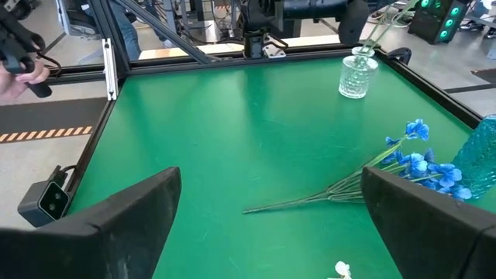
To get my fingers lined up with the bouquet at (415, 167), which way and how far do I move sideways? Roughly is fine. 0.23 metres right
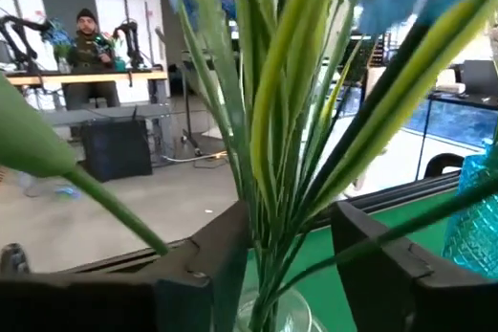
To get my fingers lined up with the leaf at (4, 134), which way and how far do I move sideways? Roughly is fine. 0.06 metres left
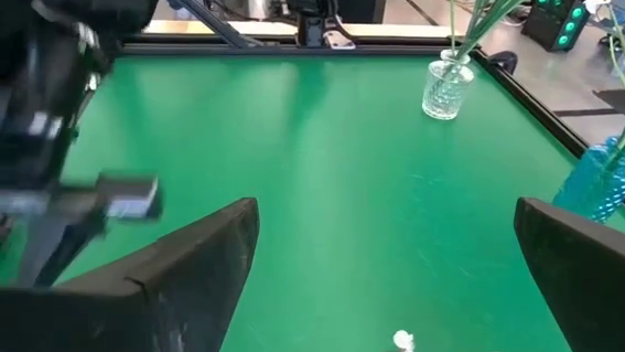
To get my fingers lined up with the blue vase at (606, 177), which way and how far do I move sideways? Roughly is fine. 0.24 metres right
